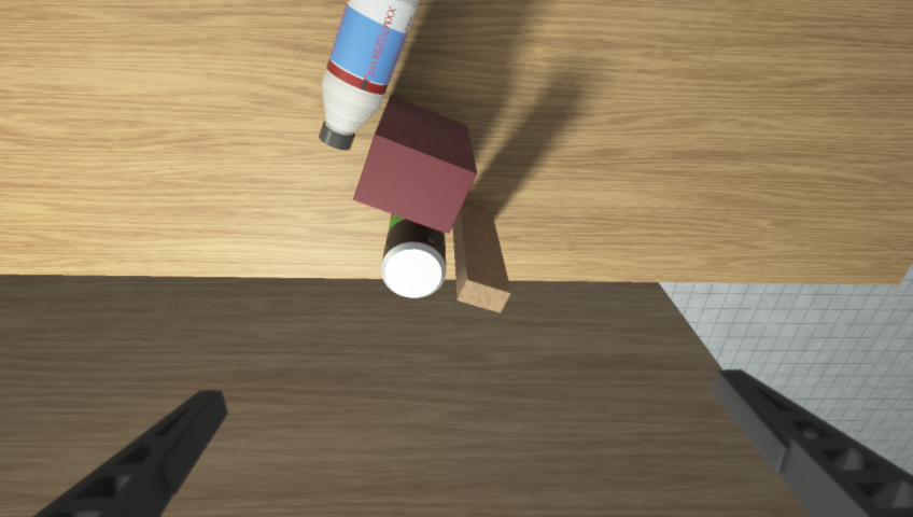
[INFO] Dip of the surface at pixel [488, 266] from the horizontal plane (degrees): 90
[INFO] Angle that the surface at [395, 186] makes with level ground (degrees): 0
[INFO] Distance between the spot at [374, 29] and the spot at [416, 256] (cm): 17.8
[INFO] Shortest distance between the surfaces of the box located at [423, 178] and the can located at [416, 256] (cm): 1.5
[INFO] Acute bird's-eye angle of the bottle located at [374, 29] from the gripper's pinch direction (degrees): 62
